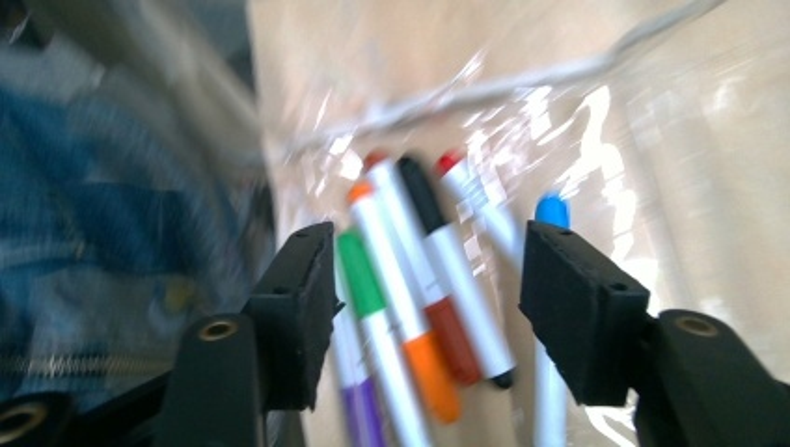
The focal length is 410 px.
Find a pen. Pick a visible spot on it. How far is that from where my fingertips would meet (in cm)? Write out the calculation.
Where the fingertips would meet: at (426, 247), depth ≈ 11.2 cm
Pen: at (442, 243), depth ≈ 21.3 cm
Forward = object depth - fingertip depth = 21.3 - 11.2 = 10.1 cm
Right of the fingertips ≈ 1.7 cm
Down from the fingertips ≈ 0.4 cm
Total distance = √(forward² + right² + down²) = √(10.1² + 1.7² + 0.4²) = 10.2 cm
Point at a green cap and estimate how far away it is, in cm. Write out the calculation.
Pixel: (369, 302)
Edge pixels: (342, 233), (372, 311)
Span in pixels = √((372 - 342)² + (311 - 233)²) = 84 px
Physical span ≈ 4.5 cm
Distance from the camera = focal length × physical span / span in pixels = 410 × 4.5 / 84 = 22.0 cm
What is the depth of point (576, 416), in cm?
21.2
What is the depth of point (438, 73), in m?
0.242
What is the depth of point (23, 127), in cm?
21.8
